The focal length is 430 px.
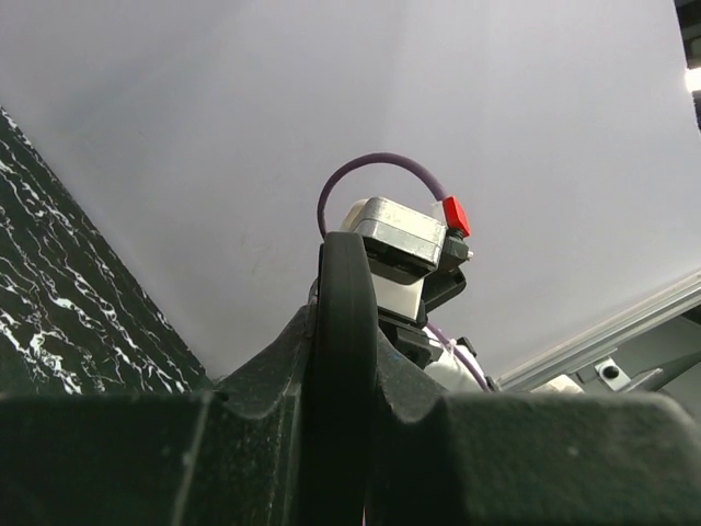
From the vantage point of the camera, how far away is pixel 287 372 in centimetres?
8.9

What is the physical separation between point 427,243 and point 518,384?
2.301 feet

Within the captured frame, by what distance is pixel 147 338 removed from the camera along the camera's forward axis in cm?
69.0

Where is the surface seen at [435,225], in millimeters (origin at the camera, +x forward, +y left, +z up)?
(210, -46, 20)

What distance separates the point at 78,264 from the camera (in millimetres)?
636

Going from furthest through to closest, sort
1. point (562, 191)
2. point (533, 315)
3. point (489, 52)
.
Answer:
point (533, 315) > point (562, 191) > point (489, 52)

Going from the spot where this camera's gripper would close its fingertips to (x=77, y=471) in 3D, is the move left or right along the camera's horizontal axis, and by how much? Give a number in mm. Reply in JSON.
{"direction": "left", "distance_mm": 17}

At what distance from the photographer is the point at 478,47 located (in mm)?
653

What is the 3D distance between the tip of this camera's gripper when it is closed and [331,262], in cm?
4.0

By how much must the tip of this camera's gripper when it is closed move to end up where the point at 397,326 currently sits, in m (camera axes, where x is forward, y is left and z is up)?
(0.076, -0.030, -0.013)

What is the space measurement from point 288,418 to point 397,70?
2.263 ft

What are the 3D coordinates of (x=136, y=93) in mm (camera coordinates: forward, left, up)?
(700, 340, 285)

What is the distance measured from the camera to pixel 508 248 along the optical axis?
751mm

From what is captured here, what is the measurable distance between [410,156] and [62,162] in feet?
1.915

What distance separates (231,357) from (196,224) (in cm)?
26.1

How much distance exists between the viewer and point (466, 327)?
80.3 cm

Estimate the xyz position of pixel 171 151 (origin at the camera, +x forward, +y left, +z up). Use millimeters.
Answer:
(720, 289, 194)

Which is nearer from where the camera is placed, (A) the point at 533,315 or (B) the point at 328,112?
(B) the point at 328,112

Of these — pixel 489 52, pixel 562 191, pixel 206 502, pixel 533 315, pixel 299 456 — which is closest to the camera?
pixel 206 502

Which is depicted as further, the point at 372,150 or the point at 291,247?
the point at 291,247

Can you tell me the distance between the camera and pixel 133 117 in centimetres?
70.9

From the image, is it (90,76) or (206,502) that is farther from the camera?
(90,76)

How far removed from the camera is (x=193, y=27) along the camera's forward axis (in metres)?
0.674

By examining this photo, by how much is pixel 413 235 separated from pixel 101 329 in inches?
22.06

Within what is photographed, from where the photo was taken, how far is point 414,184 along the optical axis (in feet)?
2.354

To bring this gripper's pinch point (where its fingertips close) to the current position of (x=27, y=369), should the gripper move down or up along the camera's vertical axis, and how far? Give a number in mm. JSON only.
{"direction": "down", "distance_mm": 97}

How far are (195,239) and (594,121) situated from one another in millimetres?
694
